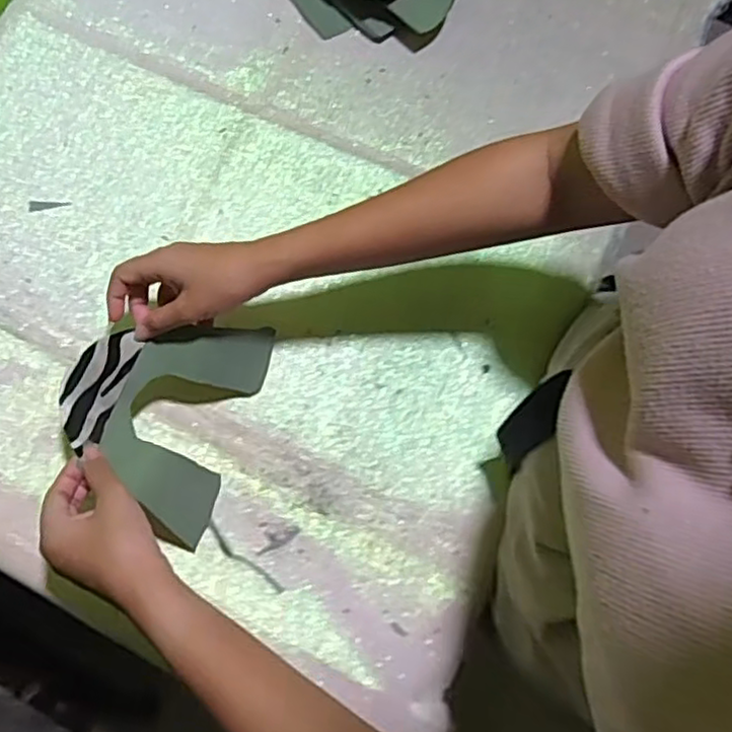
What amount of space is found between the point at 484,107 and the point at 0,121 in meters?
0.446

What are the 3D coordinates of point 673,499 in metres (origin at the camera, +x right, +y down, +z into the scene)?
(0.110, 0.045, 0.287)

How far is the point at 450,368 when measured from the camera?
1.871ft

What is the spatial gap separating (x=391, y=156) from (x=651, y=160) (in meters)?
0.301

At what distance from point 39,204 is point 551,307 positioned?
0.443 metres

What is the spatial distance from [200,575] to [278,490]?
83mm

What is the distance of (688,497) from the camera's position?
0.935ft

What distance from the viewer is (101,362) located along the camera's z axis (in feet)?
1.557

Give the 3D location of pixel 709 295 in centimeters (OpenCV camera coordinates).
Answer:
(12.1, -2.8, 26.7)

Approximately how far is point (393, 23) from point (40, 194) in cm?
35.7

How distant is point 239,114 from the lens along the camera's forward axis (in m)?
0.578

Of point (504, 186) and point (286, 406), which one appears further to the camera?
point (286, 406)

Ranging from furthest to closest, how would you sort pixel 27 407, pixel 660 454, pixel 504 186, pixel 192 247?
pixel 27 407 > pixel 192 247 > pixel 504 186 > pixel 660 454

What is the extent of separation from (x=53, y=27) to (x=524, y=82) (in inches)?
17.60

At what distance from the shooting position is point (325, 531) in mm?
546

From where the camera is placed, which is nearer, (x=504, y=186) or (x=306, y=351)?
(x=504, y=186)

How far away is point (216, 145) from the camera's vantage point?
0.572 m

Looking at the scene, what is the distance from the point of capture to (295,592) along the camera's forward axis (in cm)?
53.4

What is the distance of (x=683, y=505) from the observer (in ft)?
0.932

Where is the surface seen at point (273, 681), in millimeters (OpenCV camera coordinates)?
(-53, 161, 388)

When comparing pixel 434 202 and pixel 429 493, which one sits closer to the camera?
pixel 434 202

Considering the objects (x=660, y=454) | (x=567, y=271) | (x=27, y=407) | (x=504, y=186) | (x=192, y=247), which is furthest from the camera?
(x=567, y=271)

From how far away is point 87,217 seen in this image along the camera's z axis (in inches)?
21.69
